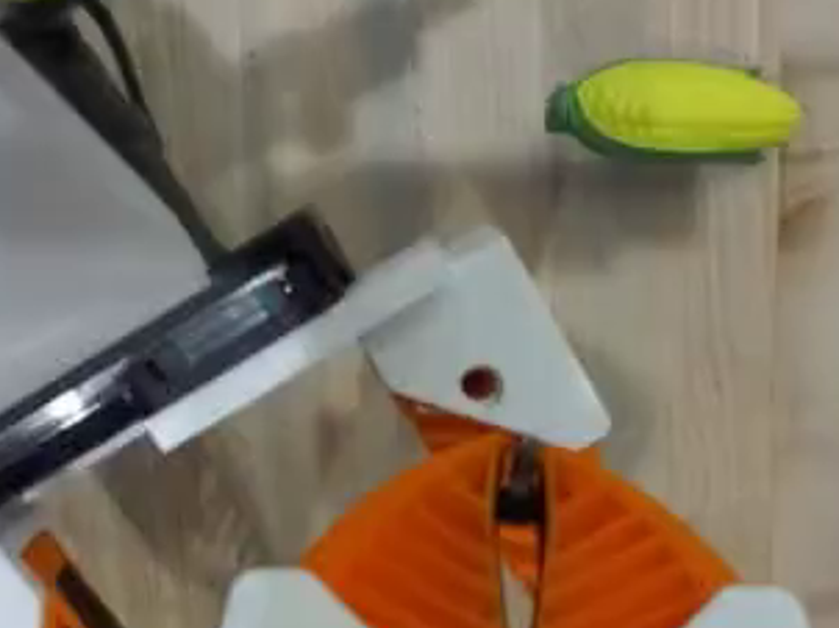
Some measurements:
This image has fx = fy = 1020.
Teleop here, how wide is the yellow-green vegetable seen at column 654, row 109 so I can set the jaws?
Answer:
1.3 inches
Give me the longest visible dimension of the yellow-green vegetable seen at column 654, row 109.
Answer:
3.6 inches
